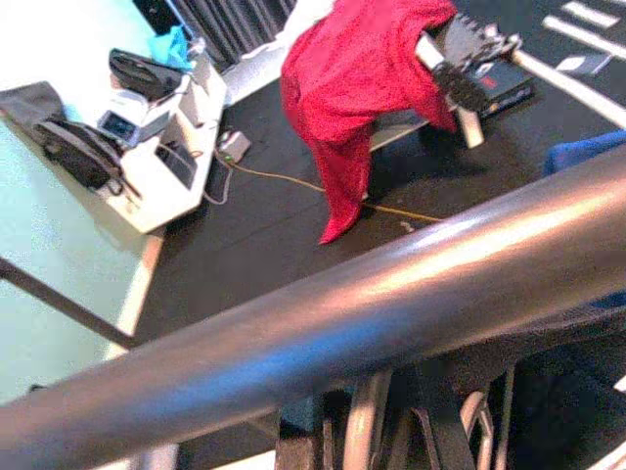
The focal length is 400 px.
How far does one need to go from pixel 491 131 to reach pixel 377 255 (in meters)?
1.473

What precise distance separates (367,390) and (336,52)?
1308mm

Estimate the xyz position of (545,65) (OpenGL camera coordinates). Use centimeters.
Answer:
(85.3, 60.9, -144.0)

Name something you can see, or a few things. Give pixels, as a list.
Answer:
- hanger [364, 424]

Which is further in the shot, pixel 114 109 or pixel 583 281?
pixel 114 109

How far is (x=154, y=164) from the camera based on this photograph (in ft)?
5.453

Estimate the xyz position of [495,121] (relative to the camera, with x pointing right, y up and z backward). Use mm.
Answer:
(641, 383, -1380)

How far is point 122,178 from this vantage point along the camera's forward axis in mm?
1658

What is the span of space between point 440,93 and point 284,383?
1.109m

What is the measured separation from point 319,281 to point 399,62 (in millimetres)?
1132

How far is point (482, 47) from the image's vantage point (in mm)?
1035

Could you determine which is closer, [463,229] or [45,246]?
[463,229]

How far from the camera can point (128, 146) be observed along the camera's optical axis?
1.710 metres

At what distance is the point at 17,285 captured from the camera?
1.361 feet

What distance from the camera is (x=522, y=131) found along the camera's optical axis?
129.0 cm

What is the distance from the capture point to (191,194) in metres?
1.793

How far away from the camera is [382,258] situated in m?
0.062

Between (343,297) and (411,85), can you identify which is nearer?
(343,297)
